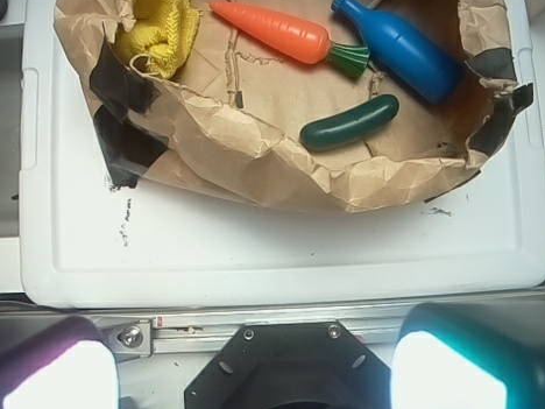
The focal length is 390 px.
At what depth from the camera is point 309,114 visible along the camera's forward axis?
0.292 metres

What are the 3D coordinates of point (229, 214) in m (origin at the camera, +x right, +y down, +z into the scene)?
(-0.032, 0.008, 0.296)

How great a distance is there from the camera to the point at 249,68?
0.961 feet

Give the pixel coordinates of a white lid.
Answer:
(284, 252)

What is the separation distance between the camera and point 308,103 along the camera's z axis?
11.56 inches

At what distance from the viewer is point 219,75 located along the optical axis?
29.0cm

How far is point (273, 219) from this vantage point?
0.977 feet

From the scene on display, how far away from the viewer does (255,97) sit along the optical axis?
0.953ft

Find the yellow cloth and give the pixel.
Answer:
[158,14]

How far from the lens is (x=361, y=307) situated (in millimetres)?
300

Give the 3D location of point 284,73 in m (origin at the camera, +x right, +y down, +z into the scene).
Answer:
(0.010, -0.100, 0.295)

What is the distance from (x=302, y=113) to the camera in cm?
29.2
